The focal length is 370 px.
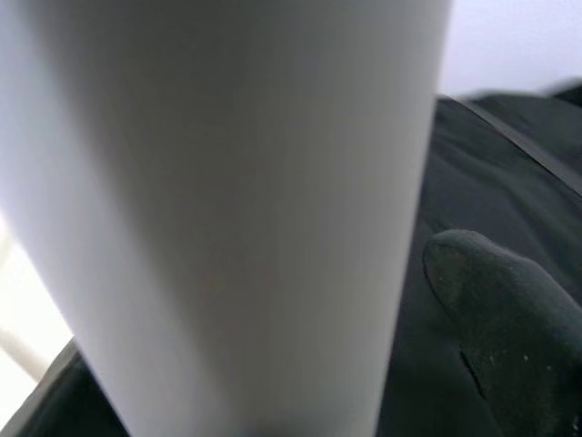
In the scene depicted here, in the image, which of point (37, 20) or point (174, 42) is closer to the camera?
point (37, 20)

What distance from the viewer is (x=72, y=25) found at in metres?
0.06

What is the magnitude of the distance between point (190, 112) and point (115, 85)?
0.66 inches

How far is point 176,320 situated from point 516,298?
0.08 metres

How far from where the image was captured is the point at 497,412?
0.237ft

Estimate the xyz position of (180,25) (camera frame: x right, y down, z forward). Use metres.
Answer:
(-0.023, -0.040, 0.076)

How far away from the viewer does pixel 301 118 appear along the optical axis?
86 mm

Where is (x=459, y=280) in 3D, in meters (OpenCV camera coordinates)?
(0.037, 0.015, 0.079)

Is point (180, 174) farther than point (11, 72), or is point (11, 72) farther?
point (180, 174)

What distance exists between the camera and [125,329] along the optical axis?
93mm

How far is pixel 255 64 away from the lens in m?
0.08

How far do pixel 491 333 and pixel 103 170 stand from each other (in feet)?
0.30

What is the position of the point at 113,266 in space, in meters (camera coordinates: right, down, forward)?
(-0.044, 0.013, 0.088)

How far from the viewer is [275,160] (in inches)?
3.48

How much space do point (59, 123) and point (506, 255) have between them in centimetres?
11.0

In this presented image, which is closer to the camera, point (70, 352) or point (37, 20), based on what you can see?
point (37, 20)

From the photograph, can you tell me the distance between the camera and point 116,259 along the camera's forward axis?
88mm

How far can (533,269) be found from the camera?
0.295ft

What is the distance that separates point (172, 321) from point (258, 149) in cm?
4.8

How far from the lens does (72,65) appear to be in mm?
61
